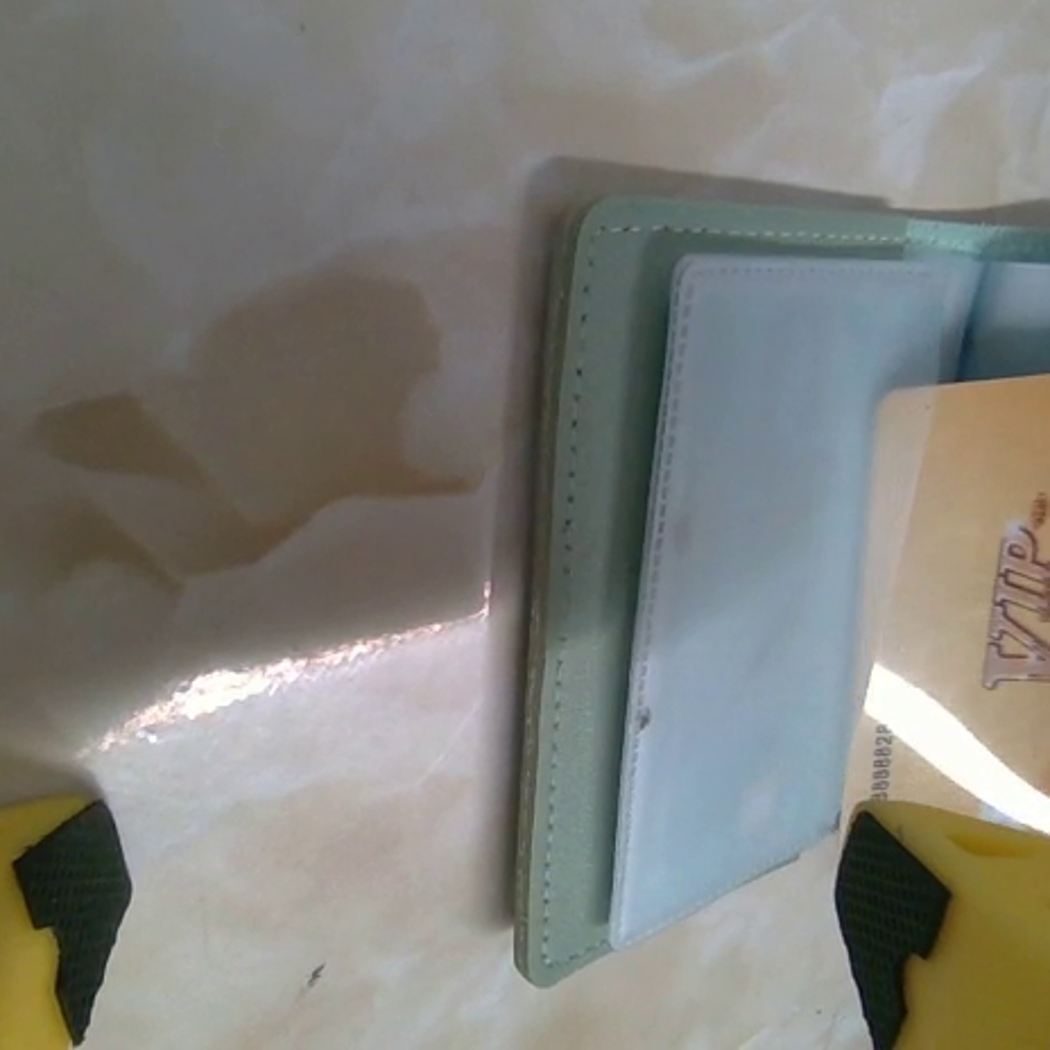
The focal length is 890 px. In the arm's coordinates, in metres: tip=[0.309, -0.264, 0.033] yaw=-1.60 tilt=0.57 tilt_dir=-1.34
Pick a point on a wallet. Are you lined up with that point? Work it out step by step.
Wallet: at (575, 643)
Going straight down, the gripper lands at: (395, 752)
Offset right in the image ≈ 0.022 m
Offset up in the image ≈ 0.013 m
Image right, in the arm's axes = (cos(yaw), sin(yaw)) = (cos(-1.60), sin(-1.60)) = (-0.029, -1.000)
Image up, in the arm's axes = (-sin(yaw), cos(yaw)) = (1.000, -0.029)
Move = offset right * image right + offset up * image up = 0.022 * (-0.029, -1.000) + 0.013 * (1.000, -0.029) = (0.012, -0.022) m
Goal = tip + move = (0.309, -0.264) + (0.012, -0.022) = (0.321, -0.286) m
Distance to move = sqrt(0.012^2 + (-0.022)^2) = 0.025 m
Lined up (within 0.02 m)? 0.025 >= 0.02, so no
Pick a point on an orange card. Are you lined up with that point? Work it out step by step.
Orange card: at (1019, 530)
Going straight down, the gripper lands at: (395, 752)
Offset right in the image ≈ 0.096 m
Offset up in the image ≈ 0.018 m
Image right, in the arm's axes = (cos(yaw), sin(yaw)) = (cos(-1.60), sin(-1.60)) = (-0.029, -1.000)
Image up, in the arm's axes = (-sin(yaw), cos(yaw)) = (1.000, -0.029)
Move = offset right * image right + offset up * image up = 0.096 * (-0.029, -1.000) + 0.018 * (1.000, -0.029) = (0.015, -0.097) m
Goal = tip + move = (0.309, -0.264) + (0.015, -0.097) = (0.324, -0.361) m
Distance to move = sqrt(0.015^2 + (-0.097)^2) = 0.098 m
Lined up (within 0.02 m)? 0.098 >= 0.02, so no
